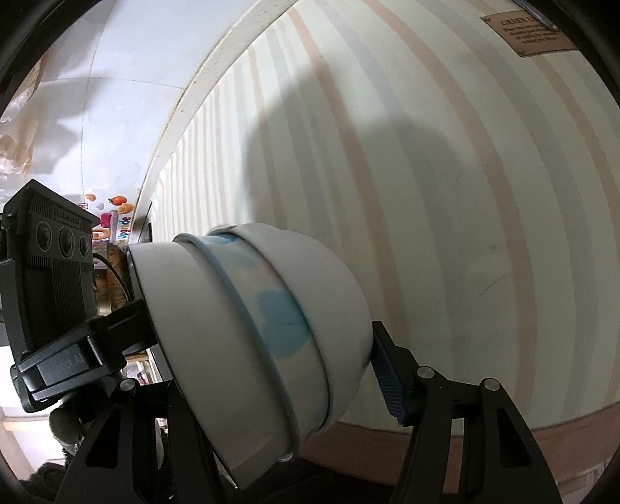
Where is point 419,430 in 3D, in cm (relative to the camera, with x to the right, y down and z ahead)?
(3.1, 4.7, 4.9)

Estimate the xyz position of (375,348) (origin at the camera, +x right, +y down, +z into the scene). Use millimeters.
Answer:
(30, 39, 100)

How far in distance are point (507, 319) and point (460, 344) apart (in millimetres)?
30

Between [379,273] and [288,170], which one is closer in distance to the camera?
[379,273]

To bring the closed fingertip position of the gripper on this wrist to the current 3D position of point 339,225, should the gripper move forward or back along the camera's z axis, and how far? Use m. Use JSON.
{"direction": "forward", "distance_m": 0.027}

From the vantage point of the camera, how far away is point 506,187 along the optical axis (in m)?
0.09

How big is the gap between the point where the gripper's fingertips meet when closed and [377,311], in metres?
0.04

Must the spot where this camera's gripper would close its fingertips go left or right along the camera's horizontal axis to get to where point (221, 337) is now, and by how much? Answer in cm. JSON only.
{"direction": "left", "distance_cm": 2.6}

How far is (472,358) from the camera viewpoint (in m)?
0.10

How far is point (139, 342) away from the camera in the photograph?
75 millimetres

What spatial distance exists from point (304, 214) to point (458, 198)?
0.357ft

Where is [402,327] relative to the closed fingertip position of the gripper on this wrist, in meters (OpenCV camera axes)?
(0.055, 0.002, 0.002)

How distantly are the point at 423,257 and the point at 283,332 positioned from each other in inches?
3.52

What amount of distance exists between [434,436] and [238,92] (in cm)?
34.9

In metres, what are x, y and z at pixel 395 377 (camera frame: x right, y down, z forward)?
(0.032, 0.042, 0.076)

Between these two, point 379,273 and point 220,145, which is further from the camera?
point 220,145

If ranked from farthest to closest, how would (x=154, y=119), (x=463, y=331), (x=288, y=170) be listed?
(x=154, y=119) → (x=288, y=170) → (x=463, y=331)

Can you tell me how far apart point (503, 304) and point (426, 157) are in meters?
0.09

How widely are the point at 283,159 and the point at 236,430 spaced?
191mm

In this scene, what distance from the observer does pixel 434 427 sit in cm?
4.9

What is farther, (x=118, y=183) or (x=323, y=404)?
(x=118, y=183)

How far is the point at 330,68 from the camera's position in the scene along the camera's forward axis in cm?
14.7

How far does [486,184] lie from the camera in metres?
0.09

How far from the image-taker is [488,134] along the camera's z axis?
8.5 cm

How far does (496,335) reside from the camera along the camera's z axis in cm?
9.2

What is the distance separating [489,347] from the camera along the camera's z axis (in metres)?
0.10

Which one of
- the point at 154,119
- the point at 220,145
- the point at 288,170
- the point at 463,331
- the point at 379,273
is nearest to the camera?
the point at 463,331
